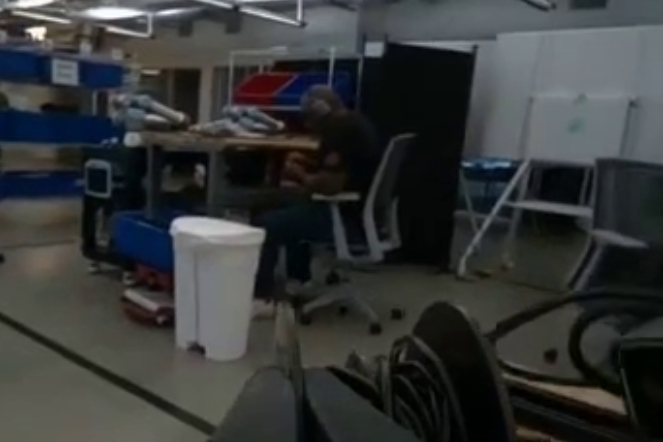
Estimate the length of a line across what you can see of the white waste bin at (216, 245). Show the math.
Actual span: about 36.5 cm
Edges: (176, 283), (250, 295)
Span in the image = sqrt((250 - 176)^2 + (295 - 283)^2) = 75 px
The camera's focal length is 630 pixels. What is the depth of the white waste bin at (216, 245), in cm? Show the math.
Distance = focal length * actual span / span in the image = 630 * 36.5 / 75 = 306.6 cm
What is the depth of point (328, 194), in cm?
334.1
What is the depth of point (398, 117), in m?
4.52
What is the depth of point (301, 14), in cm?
578.4
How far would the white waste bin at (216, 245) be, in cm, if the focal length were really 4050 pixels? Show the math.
Distance = focal length * actual span / span in the image = 4050 * 36.5 / 75 = 1971.0 cm
